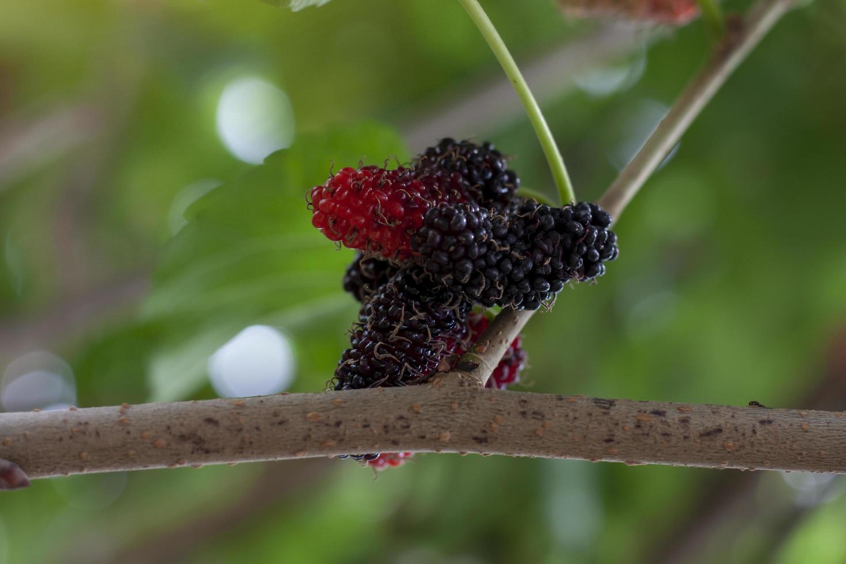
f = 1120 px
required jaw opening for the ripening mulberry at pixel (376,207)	0.5 in
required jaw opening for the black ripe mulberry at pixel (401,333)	0.5 in
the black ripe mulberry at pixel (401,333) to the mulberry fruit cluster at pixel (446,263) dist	0.5 in
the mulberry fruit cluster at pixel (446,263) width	1.6 in
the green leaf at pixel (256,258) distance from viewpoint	7.7 in
